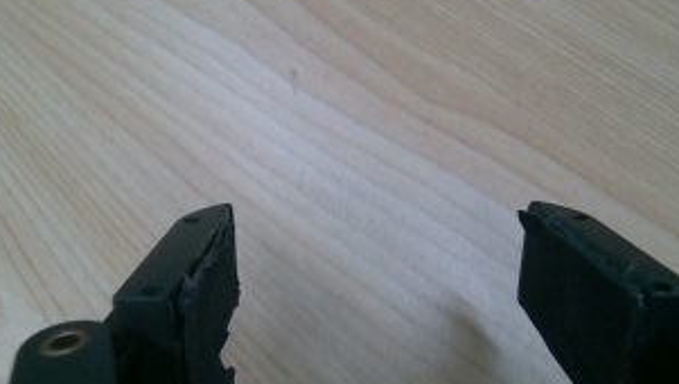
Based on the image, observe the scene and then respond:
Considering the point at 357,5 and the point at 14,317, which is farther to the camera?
the point at 357,5

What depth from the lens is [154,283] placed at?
0.068m

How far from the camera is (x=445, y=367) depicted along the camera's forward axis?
11.8 centimetres

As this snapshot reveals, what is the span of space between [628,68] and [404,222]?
9.7cm

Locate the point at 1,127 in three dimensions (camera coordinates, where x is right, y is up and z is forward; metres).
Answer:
(-0.101, 0.019, 0.146)

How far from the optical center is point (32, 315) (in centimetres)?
12.1

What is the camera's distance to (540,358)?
0.393ft

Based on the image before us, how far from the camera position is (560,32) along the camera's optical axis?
0.171 metres

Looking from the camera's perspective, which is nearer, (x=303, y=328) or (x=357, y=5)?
(x=303, y=328)

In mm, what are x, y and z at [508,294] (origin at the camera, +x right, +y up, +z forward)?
(44, -27, 127)

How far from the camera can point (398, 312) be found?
124mm

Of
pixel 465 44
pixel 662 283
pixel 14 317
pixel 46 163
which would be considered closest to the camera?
pixel 662 283

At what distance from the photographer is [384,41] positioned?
0.166 m

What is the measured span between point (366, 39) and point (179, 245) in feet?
0.364

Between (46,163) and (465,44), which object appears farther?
(465,44)

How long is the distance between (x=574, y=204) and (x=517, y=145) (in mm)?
23

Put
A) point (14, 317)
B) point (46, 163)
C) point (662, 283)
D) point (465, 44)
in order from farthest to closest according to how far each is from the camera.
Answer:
point (465, 44) → point (46, 163) → point (14, 317) → point (662, 283)

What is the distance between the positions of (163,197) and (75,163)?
0.095ft

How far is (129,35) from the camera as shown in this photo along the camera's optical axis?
16.4cm

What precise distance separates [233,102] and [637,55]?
0.136 meters

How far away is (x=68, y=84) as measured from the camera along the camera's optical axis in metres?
0.154

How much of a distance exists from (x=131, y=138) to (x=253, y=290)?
0.060 meters

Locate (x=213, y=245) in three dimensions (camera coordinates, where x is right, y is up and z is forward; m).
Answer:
(-0.021, -0.009, 0.082)
